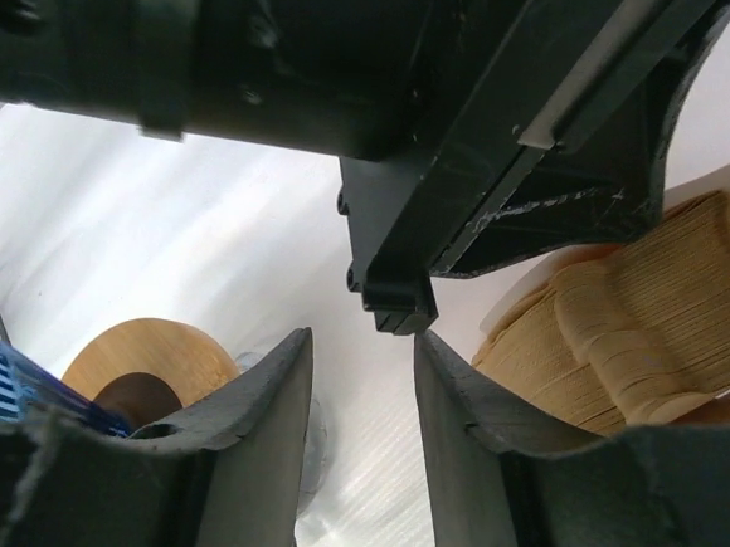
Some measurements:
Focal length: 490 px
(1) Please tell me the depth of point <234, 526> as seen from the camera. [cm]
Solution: 6.5 centimeters.
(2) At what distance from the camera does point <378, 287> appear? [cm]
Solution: 10.5 centimeters.
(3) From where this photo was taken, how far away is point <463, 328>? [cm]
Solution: 28.6 centimeters.
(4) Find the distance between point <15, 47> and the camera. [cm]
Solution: 6.5 centimeters.
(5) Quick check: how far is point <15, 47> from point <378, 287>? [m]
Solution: 0.070 meters.
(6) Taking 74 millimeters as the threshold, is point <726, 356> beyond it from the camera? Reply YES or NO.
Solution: YES.
